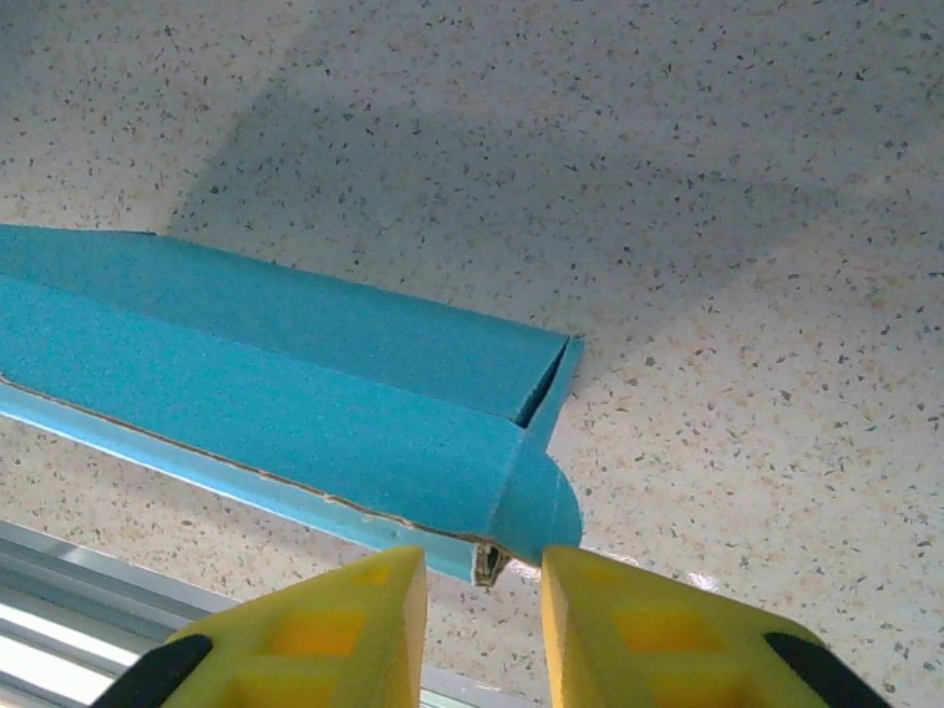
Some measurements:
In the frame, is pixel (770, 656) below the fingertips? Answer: Yes.
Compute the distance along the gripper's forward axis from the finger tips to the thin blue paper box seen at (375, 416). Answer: Approximately 3.1 cm.
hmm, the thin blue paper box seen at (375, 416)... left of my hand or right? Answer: I'm going with left.
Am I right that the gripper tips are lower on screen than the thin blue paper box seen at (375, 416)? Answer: Yes.
